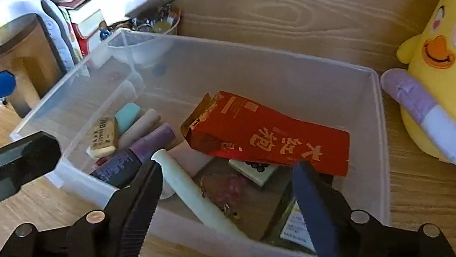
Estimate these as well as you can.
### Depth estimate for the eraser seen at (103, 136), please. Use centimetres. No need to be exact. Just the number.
21

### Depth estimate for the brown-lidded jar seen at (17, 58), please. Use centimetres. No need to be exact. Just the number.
21

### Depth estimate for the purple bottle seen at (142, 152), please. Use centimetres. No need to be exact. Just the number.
20

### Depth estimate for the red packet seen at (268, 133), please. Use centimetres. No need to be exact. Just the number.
20

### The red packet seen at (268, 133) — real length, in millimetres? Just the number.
135

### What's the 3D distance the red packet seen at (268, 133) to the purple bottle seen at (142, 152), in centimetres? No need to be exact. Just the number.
10

